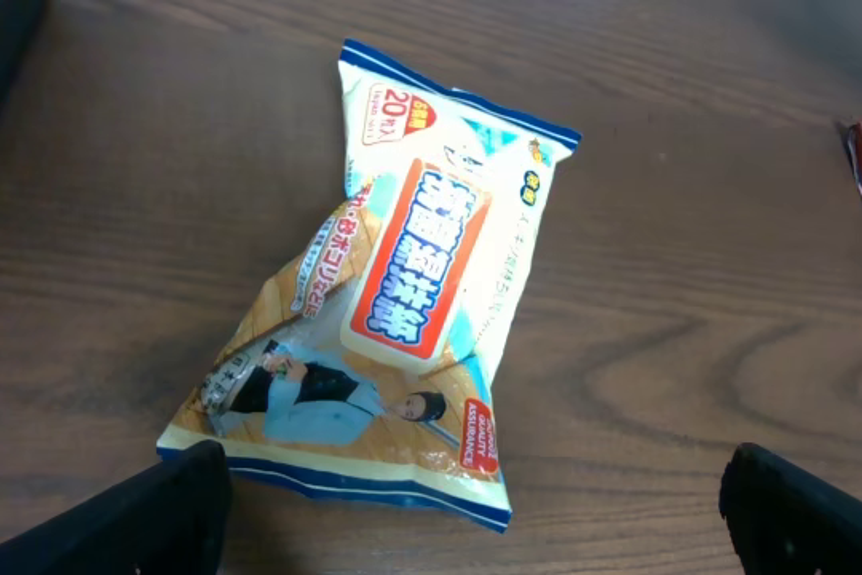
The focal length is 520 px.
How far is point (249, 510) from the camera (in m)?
0.21
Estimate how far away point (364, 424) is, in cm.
19.9
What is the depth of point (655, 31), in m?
0.43
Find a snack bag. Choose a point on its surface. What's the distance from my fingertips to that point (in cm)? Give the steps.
Where the fingertips would meet: pixel (468, 471), depth ≈ 9.5 cm
Snack bag: pixel (339, 401), depth ≈ 20.4 cm
Forward = object depth − fingertip depth = 20.4 − 9.5 = 10.9 cm
Right of the fingertips ≈ -5.2 cm
Down from the fingertips ≈ 1.1 cm
Straight-line distance = √(forward² + right² + down²) = √(10.9² + (-5.2)² + 1.1²) = 12.1 cm
